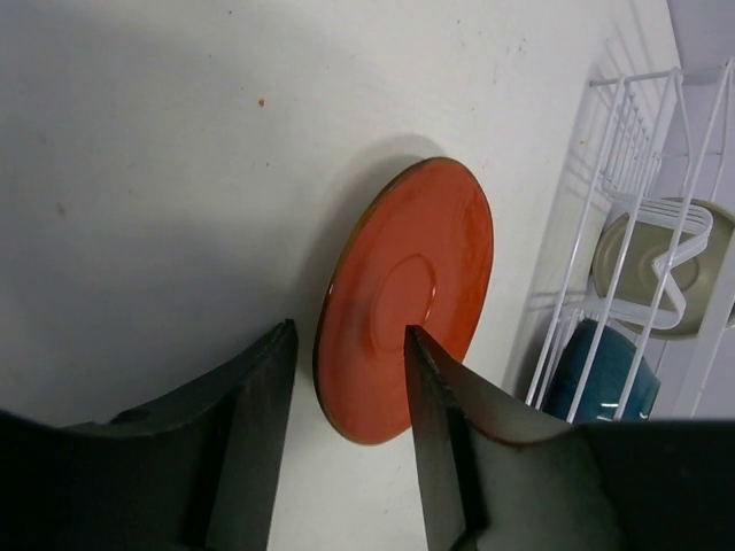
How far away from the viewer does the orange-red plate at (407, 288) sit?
I'd estimate 18.6 centimetres.
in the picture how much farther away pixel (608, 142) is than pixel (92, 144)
Close to 29.1 centimetres.
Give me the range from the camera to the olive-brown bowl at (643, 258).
Estimated at 45.3 centimetres.
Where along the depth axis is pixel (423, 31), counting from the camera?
16.2 centimetres from the camera.
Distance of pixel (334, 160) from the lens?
Maybe 14.6 centimetres.
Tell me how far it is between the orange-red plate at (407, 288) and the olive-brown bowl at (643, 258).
37.8 centimetres
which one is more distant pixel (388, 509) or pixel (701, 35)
Looks like pixel (701, 35).
